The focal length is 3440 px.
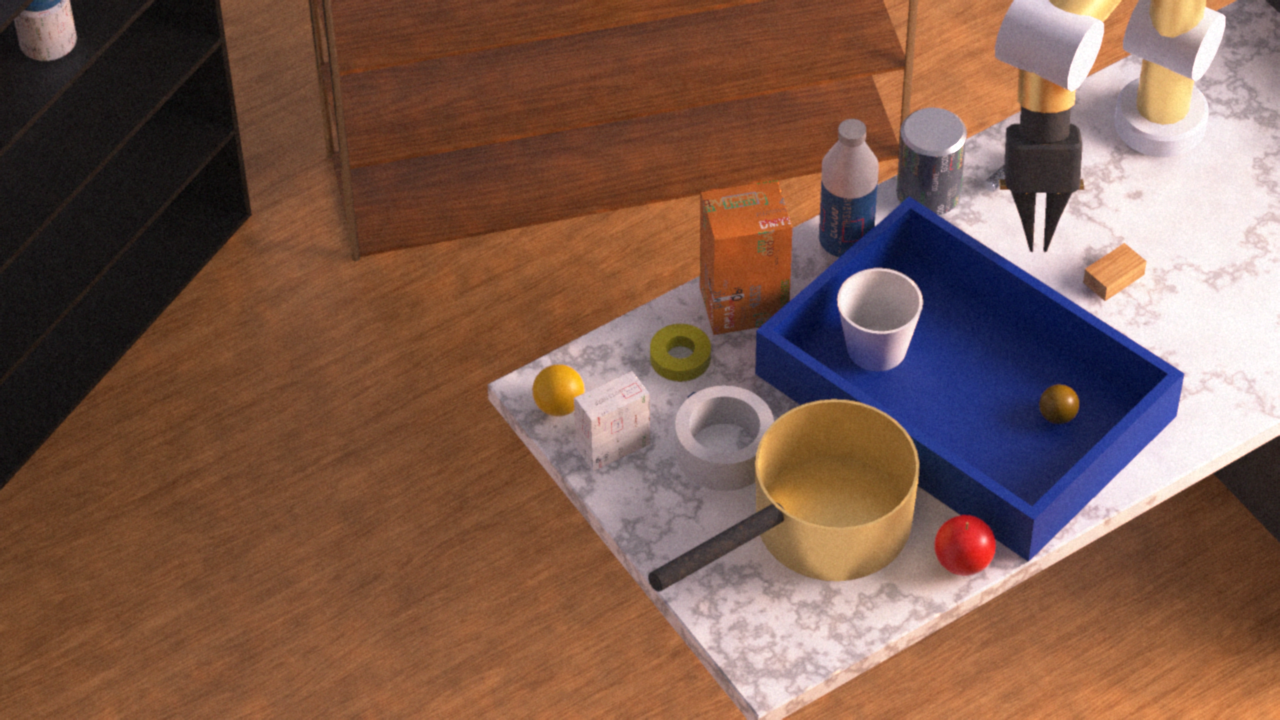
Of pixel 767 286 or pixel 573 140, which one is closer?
pixel 767 286

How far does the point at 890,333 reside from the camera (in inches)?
145.52

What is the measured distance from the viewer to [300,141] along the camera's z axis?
5.17 meters

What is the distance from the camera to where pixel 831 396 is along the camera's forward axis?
3684 mm

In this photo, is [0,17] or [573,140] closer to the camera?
[0,17]

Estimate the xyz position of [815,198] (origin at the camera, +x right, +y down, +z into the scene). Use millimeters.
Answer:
(260, -239, 5092)

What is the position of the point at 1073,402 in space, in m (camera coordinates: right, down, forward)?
(0.466, 0.046, 3.692)

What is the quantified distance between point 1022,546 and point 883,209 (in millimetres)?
503

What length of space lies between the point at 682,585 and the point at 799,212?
1561 millimetres

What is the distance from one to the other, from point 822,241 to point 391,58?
1.08 metres

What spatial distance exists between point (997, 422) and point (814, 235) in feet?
1.09

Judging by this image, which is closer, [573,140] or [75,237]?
[75,237]

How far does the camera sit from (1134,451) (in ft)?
12.07

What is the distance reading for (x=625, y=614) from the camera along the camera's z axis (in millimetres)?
4626

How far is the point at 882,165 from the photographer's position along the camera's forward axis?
513.2 cm

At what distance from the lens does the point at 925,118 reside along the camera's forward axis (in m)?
3.86

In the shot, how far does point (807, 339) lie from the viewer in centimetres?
379.6
